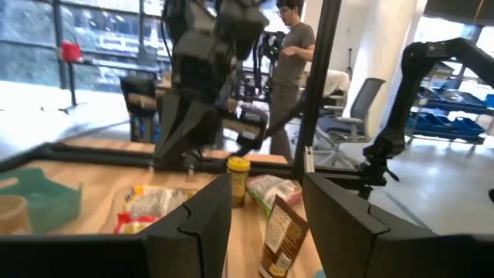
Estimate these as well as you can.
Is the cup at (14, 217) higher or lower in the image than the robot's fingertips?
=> lower
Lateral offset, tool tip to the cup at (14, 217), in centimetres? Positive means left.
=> 29.8
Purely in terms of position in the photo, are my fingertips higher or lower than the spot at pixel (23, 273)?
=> higher
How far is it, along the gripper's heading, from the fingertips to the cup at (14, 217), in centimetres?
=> 15.6
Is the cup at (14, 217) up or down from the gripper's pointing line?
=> down
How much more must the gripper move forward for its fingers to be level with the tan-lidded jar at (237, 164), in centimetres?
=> 39.2
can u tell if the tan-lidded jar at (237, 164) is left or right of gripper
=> left
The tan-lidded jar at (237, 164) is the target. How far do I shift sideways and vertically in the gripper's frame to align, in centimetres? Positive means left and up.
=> (3.6, -17.5)
